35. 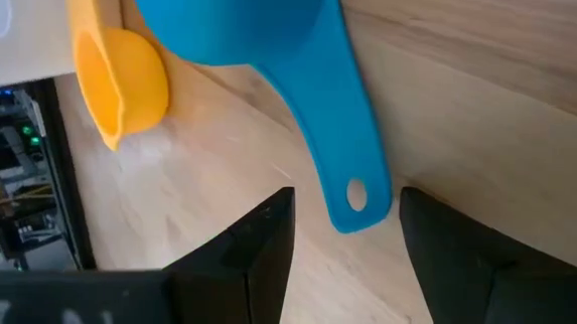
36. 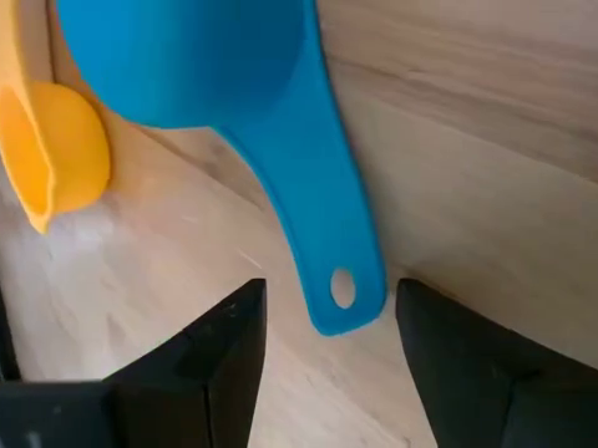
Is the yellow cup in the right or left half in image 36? left
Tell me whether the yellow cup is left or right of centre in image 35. left
